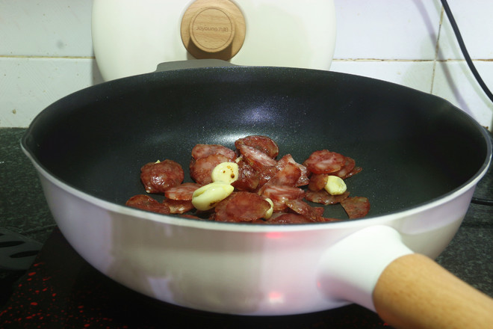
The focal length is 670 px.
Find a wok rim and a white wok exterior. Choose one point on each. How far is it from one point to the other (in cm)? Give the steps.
Wok rim: pixel (260, 226), depth: about 37.9 cm
White wok exterior: pixel (244, 254), depth: about 38.9 cm
Difference in the image plane: about 1.9 cm
Depth difference = 38.9 - 37.9 = 1.0 cm
Straight-line distance = sqrt(difference in the image plane^2 + depth difference^2) = sqrt(1.9^2 + 1.0^2) = 2.1 cm
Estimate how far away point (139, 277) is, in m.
0.417
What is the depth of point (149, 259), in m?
0.403
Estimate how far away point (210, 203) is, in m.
0.543
